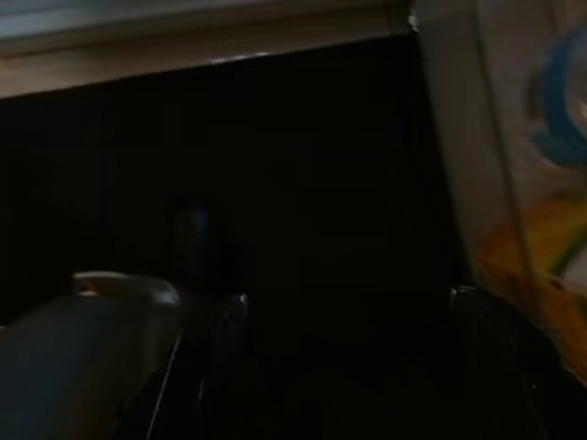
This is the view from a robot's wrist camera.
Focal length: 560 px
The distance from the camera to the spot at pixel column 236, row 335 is 107 mm.
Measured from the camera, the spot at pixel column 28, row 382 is 169 mm away.
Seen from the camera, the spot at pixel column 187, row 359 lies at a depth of 88 mm.
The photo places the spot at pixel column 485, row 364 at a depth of 94 mm.
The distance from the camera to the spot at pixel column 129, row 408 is 81 mm.
